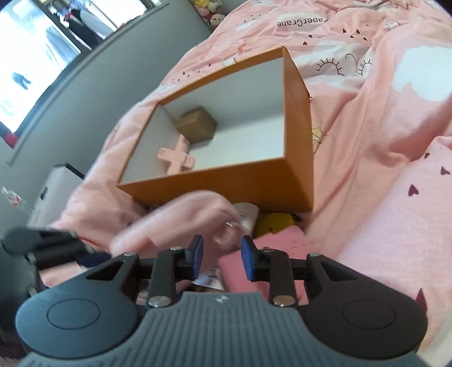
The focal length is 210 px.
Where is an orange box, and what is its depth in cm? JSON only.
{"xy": [242, 180], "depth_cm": 22.9}
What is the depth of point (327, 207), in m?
0.24
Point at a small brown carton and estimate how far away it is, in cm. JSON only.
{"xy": [197, 125], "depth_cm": 41.4}
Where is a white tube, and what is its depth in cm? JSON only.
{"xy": [249, 216], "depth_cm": 26.0}
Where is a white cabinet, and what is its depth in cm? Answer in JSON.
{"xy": [53, 189], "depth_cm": 68.6}
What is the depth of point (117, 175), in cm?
38.1
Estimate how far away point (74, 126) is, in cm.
115.3
